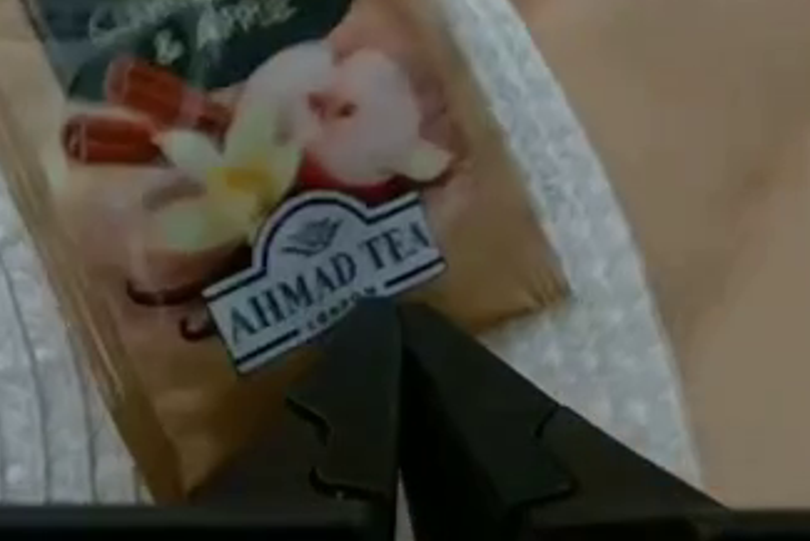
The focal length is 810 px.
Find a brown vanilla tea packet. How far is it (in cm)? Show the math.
Pixel: (213, 76)
Edges: (30, 227), (448, 32)
Apparent span = sqrt((448 - 30)**2 + (227 - 32)**2) = 461 px
Physical span ~ 6.5 cm
Depth = focal length * physical span / apparent span = 810 * 6.5 / 461 = 11.4 cm
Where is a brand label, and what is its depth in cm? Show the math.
Pixel: (345, 250)
Edges: (213, 314), (422, 208)
Apparent span = sqrt((422 - 213)**2 + (314 - 208)**2) = 234 px
Physical span ~ 3.2 cm
Depth = focal length * physical span / apparent span = 810 * 3.2 / 234 = 11.1 cm
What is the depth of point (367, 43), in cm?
11.6
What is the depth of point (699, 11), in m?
0.14
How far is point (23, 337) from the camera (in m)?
0.10
